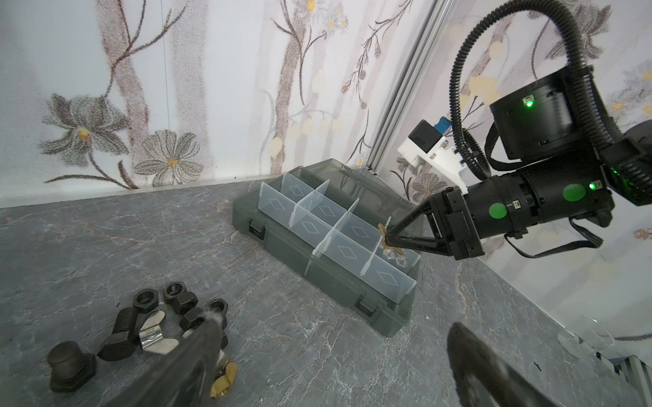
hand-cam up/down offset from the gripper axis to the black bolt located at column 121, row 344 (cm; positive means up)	-11
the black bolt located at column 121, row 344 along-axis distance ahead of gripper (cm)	7
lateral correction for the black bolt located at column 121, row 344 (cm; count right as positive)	-18
